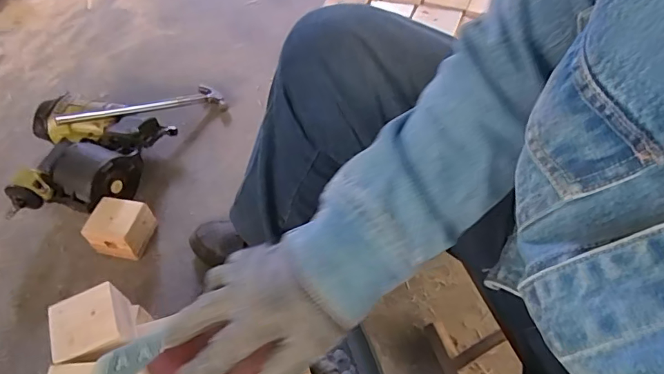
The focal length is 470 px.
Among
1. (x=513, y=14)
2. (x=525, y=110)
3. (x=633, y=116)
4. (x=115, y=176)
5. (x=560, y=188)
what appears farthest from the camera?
(x=115, y=176)

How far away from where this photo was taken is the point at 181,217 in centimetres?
99.8

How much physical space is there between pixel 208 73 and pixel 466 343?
0.920m

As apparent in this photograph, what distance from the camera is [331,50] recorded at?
49.8 centimetres

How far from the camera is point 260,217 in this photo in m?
0.751

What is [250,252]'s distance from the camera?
40.8 cm

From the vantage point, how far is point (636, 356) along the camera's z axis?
0.678 ft

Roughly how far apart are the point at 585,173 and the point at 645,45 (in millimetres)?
71

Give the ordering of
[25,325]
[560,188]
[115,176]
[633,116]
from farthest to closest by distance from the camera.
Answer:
[115,176] > [25,325] > [560,188] > [633,116]

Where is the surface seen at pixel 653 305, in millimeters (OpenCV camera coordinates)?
(146, 54, 211)

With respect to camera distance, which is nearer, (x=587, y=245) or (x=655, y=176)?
(x=655, y=176)

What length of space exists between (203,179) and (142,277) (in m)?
0.253

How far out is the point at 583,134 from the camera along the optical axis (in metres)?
0.238

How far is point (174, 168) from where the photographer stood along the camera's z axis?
41.36 inches

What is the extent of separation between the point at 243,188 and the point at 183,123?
431 mm

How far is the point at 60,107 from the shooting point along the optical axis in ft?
3.425

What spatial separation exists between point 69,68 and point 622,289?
4.726 feet

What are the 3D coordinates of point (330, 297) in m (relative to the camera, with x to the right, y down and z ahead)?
(-0.001, 0.083, 0.350)

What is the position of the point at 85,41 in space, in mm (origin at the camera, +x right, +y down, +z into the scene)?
(-703, -416, 1326)

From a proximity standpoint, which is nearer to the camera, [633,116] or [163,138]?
[633,116]

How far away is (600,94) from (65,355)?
0.743 metres

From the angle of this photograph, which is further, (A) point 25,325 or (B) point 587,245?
(A) point 25,325

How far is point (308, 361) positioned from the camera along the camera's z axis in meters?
0.367
